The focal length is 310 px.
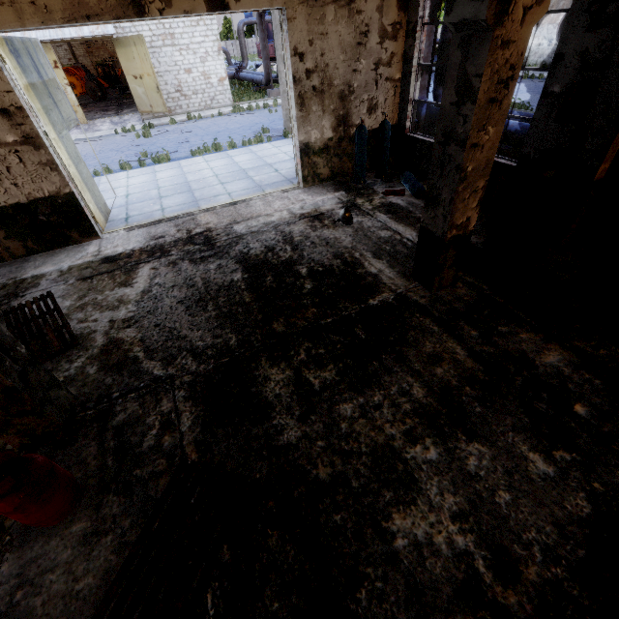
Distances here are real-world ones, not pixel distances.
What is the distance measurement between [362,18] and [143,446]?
982cm

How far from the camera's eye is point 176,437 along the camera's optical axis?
3.66m

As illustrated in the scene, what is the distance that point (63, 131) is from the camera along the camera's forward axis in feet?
24.2

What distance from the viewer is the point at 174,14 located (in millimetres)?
6051

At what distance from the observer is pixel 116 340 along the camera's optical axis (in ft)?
16.3

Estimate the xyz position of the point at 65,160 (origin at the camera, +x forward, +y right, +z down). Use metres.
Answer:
(7.02, -5.54, -3.39)

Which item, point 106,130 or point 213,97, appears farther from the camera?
point 213,97

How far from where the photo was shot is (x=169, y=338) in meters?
4.93

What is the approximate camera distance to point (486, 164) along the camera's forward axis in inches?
158

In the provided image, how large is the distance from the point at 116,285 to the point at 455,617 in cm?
686

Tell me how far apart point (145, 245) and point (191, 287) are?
246 cm

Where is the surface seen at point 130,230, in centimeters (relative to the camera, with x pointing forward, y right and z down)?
(802, -465, -204)

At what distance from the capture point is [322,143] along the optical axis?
342 inches

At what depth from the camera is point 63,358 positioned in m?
4.79

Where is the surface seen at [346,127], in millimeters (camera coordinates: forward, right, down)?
(8703, 1047, -5127)

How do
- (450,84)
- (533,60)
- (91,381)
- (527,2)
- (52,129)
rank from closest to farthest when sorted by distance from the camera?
(527,2)
(450,84)
(91,381)
(52,129)
(533,60)

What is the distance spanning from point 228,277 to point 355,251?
8.56ft

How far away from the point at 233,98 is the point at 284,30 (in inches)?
787

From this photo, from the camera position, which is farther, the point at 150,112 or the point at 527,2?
the point at 150,112

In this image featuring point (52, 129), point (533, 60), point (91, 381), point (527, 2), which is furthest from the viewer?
point (533, 60)

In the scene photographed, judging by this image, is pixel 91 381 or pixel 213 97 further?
pixel 213 97

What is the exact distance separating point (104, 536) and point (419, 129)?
14766 mm

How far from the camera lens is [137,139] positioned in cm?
1630
